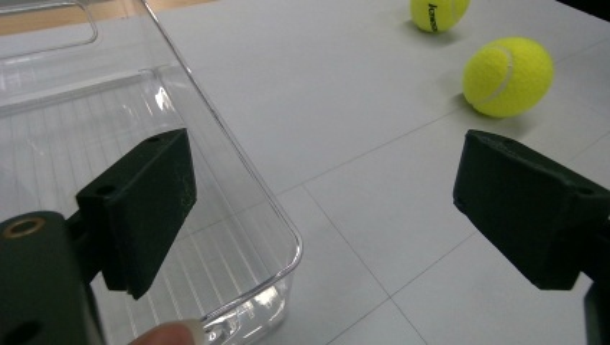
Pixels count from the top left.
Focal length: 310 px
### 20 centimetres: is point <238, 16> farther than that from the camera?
Yep.

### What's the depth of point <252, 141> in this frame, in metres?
Around 0.240 metres.

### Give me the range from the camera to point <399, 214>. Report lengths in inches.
Approximately 8.2 inches.

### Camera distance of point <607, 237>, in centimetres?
About 6.0 centimetres from the camera.

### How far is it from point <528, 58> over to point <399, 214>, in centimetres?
Roughly 16.5 centimetres.

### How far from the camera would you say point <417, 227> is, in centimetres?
The depth is 20.4 centimetres.

